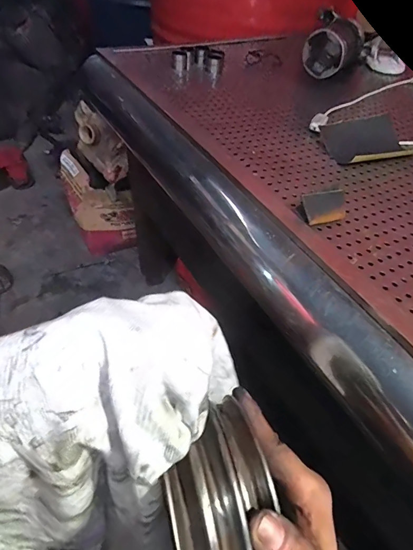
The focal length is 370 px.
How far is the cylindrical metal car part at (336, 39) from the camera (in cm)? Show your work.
Endpoints: (347, 18), (317, 80)
True size ~ 14.0 cm
Size in pixels = sqrt((347 - 317)**2 + (80 - 18)**2) = 69 px
Distance = focal length * true size / size in pixels = 370 * 14.0 / 69 = 75.1 cm
